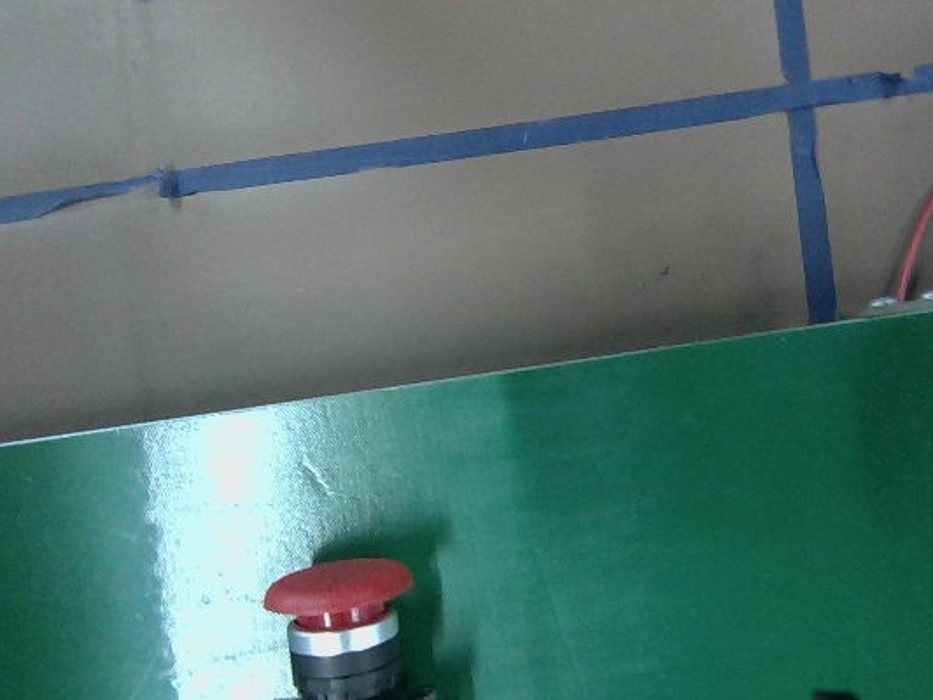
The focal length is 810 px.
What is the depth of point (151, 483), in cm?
24.1
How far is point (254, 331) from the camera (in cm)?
30.9
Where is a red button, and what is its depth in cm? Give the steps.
Pixel: (343, 594)
Edges: (264, 602), (409, 588)
Span in pixels = √((409 - 264)² + (602 - 588)²) = 146 px
Real span ≈ 4.0 cm
Depth = focal length × real span / span in pixels = 810 × 4.0 / 146 = 22.2 cm
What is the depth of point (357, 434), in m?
0.237
